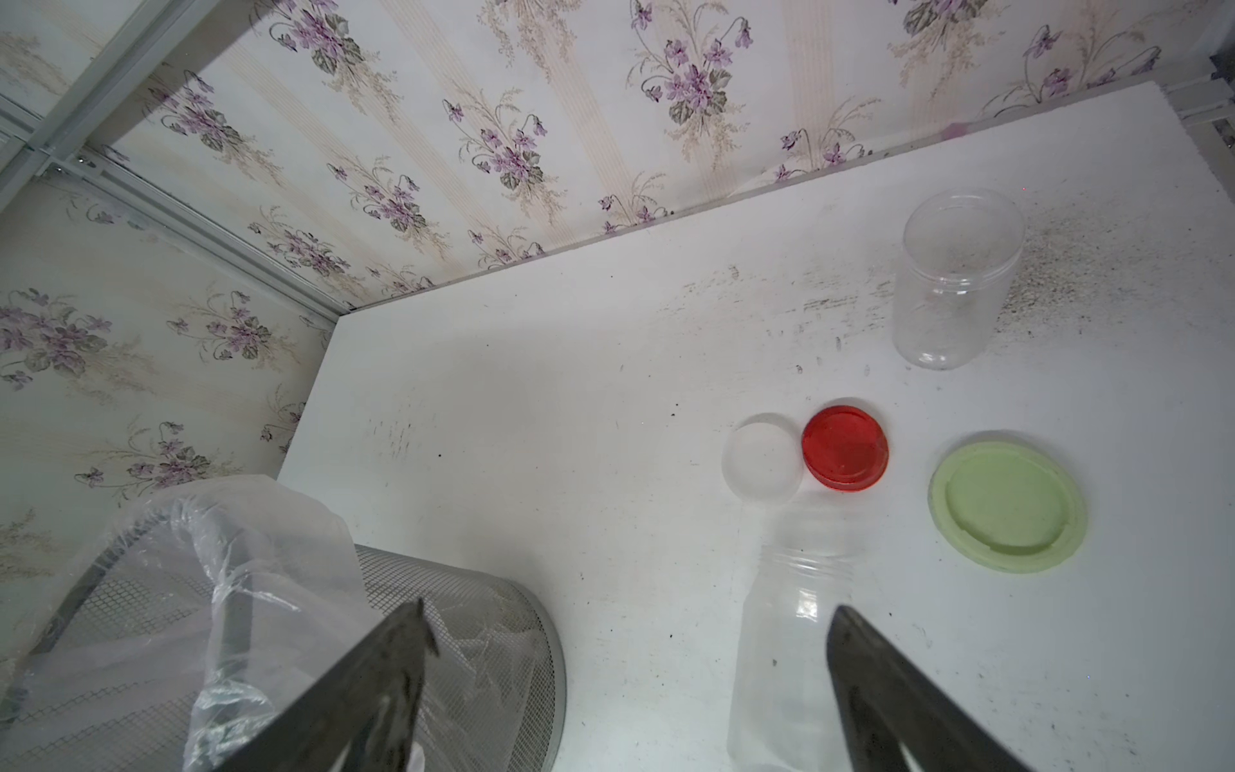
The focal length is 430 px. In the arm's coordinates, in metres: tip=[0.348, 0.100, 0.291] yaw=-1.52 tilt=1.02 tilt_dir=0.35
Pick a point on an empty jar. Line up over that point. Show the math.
Empty jar: pixel (794, 641)
Spot straight below the gripper: (789, 633)
Error right in the image ≈ 0.002 m
Error up in the image ≈ -0.005 m
Image right, in the arm's axes = (cos(yaw), sin(yaw)) = (cos(-1.52), sin(-1.52)) = (0.051, -0.999)
Image up, in the arm's axes = (-sin(yaw), cos(yaw)) = (0.999, 0.051)
Move = error right · image right + error up · image up = 0.002 · (0.051, -0.999) + (-0.005) · (0.999, 0.051) = (-0.005, -0.002) m
Goal = tip + move = (0.348, 0.100) + (-0.005, -0.002) = (0.343, 0.098) m
Distance to move = √((-0.005)² + (-0.002)²) = 0.005 m
Lined up already (within 0.02 m)? 0.005 < 0.02, so yes
